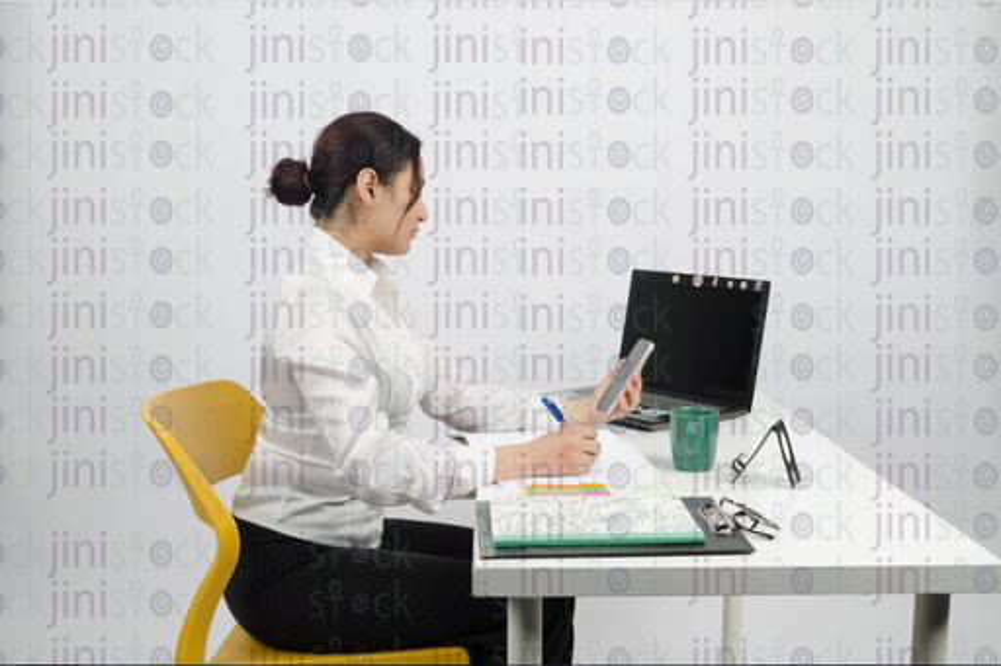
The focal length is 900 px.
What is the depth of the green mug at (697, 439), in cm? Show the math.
Opposite edges: (694, 406), (694, 473)
Physical span ≈ 10.0 cm
Apparent span = 473 - 406 = 67 px
Distance = focal length · physical span / apparent span = 900 · 10.0 / 67 = 134.3 cm
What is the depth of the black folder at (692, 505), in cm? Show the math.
Opposite edges: (476, 532), (738, 529)
Physical span ≈ 29.3 cm
Apparent span = √((738 - 476)² + (532 - 529)²) = 262 px
Distance = focal length · physical span / apparent span = 900 · 29.3 / 262 = 100.6 cm
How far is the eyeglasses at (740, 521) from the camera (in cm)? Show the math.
Opposite edges: (703, 504), (773, 539)
Physical span ≈ 9.4 cm
Apparent span = √((773 - 703)² + (539 - 504)²) = 78 px
Distance = focal length · physical span / apparent span = 900 · 9.4 / 78 = 108.5 cm
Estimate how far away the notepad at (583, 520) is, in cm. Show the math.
Opposite edges: (490, 521), (694, 520)
Physical span ≈ 23.9 cm
Apparent span = √((694 - 490)² + (521 - 520)²) = 204 px
Distance = focal length · physical span / apparent span = 900 · 23.9 / 204 = 105.4 cm
